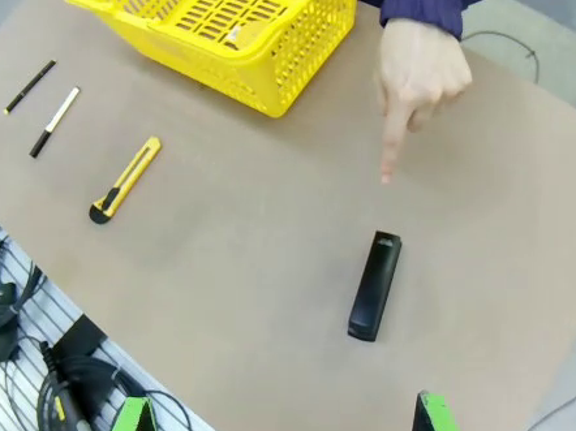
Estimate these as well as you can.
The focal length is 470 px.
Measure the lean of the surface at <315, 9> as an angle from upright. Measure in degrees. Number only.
15

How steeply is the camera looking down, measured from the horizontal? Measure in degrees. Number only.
68

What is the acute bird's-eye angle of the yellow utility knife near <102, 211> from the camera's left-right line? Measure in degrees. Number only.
50

